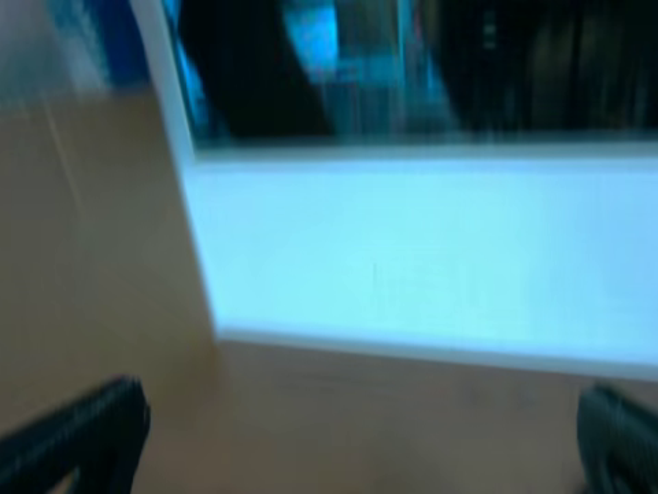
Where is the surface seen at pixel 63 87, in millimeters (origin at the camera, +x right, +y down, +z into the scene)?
(-389, -236, 685)

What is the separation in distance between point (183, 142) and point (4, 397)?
47.4 centimetres

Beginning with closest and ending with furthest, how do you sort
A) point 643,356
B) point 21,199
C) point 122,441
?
point 122,441 < point 21,199 < point 643,356

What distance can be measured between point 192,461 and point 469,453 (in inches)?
16.63

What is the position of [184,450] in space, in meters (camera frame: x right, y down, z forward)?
(-0.227, 0.323, 0.723)

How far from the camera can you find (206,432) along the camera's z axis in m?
0.752

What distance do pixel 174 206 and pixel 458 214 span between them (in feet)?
1.652

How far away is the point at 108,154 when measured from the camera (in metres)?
0.681

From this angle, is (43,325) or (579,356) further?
(579,356)

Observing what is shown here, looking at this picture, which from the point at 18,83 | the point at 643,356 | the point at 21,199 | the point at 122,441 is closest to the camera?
the point at 122,441

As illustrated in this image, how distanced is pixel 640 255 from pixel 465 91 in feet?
1.229

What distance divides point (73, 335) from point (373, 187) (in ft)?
1.625

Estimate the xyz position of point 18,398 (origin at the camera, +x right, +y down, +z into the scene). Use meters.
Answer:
(-0.377, 0.185, 0.571)

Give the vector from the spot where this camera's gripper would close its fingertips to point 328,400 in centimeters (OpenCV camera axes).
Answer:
(-0.6, 23.7, 69.5)

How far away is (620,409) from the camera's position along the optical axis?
76 millimetres

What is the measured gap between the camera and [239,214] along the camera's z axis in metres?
0.852

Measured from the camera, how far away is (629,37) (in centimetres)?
60.0

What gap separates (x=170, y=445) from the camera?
28.96 inches

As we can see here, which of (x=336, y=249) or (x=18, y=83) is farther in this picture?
(x=336, y=249)

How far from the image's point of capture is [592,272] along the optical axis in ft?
2.233

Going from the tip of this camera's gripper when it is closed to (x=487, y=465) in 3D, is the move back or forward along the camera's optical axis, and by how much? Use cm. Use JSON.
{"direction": "forward", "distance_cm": 52.8}

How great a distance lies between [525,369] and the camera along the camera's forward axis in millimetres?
800

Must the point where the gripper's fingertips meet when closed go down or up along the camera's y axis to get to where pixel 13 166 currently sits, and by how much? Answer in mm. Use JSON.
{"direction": "up", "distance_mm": 129}

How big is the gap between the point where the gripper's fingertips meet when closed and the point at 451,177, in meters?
0.654

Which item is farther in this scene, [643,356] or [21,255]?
[643,356]

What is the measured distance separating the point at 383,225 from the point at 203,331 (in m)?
0.437

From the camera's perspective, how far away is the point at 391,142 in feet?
2.462
